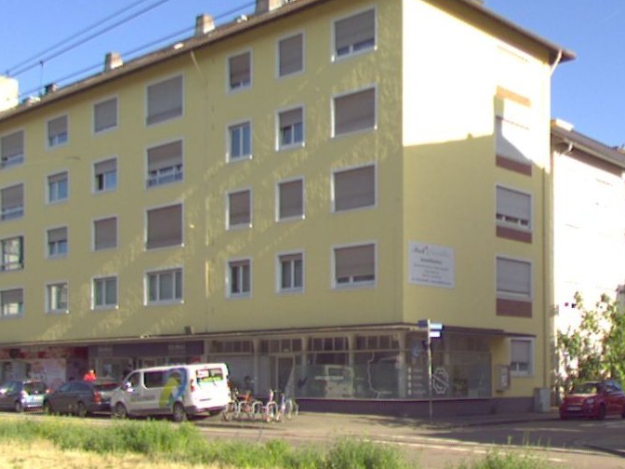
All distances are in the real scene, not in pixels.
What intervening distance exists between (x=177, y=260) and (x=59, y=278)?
9.85 metres

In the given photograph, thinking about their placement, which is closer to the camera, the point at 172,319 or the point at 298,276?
the point at 298,276

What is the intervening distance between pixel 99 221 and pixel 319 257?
50.2ft

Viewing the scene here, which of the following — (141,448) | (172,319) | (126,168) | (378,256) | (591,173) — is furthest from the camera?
(591,173)

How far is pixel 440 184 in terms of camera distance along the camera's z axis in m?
34.6

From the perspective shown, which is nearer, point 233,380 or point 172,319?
point 233,380

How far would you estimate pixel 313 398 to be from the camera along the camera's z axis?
1388 inches

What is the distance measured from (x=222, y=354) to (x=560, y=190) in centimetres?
1869

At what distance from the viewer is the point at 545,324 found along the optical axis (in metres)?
39.1

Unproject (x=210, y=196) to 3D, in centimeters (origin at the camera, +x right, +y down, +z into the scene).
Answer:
(-430, -149, 4041)

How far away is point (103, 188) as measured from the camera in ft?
153

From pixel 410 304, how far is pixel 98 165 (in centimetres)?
2057

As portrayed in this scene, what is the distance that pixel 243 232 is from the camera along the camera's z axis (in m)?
38.7

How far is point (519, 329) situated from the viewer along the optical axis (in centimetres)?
3773

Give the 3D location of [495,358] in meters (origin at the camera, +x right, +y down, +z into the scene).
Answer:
(7.29, 4.78, 36.25)

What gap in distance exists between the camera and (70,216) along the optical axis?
48218 millimetres

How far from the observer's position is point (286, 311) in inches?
1435

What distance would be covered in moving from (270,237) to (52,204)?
17.8 metres

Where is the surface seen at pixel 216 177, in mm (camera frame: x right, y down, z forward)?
(-4042, -2281, 40285)

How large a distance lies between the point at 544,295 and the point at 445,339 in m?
7.23

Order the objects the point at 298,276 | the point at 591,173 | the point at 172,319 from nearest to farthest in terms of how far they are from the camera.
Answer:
the point at 298,276 < the point at 172,319 < the point at 591,173

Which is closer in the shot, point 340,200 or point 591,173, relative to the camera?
point 340,200

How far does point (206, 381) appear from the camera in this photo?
111 feet
